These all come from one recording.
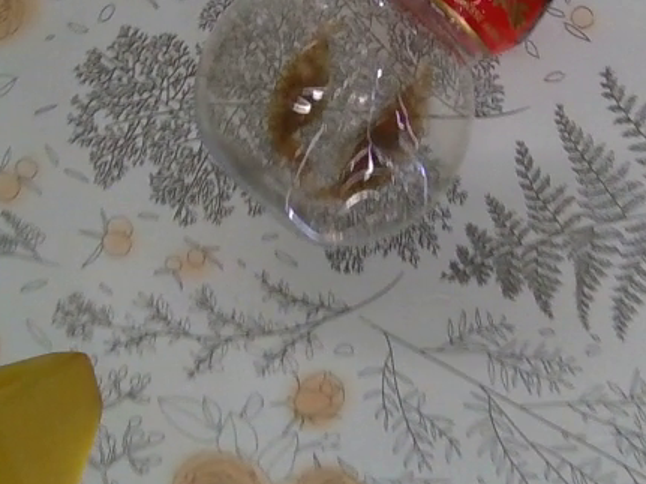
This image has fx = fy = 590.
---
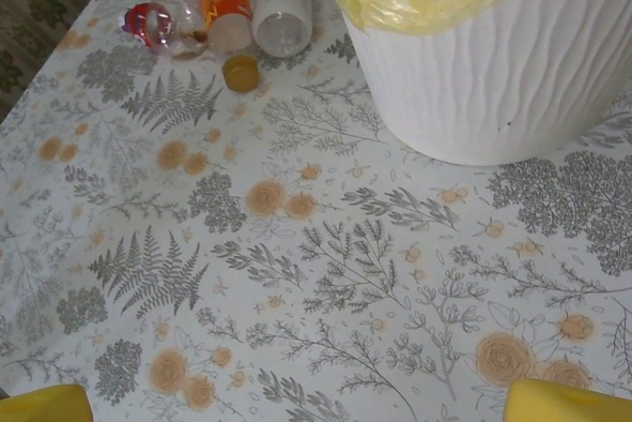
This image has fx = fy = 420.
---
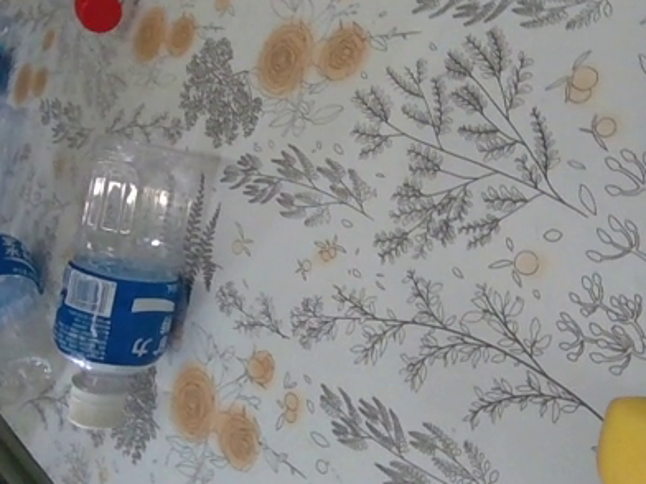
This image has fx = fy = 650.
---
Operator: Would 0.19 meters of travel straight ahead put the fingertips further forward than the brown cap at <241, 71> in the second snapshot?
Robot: No.
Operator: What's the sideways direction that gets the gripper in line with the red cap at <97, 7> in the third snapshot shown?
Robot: Left.
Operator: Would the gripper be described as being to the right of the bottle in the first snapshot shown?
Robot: Yes.
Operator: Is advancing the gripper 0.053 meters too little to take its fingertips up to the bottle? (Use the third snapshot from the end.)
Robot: Yes.
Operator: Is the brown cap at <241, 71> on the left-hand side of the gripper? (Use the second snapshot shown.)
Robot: Yes.
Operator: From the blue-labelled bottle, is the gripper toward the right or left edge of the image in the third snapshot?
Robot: Right.
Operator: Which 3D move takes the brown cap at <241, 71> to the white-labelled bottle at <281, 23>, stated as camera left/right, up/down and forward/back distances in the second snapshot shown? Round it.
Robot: Right by 0.05 meters, up by 0.04 meters, back by 0.02 meters.
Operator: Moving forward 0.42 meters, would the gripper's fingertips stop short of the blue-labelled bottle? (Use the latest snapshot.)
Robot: No.
